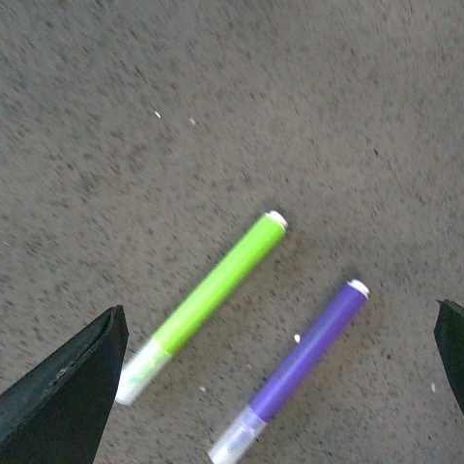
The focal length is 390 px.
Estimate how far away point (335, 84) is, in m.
0.243
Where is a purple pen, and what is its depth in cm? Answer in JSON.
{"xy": [236, 440], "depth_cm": 21.4}
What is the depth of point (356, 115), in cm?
24.5
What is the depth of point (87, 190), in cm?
20.9
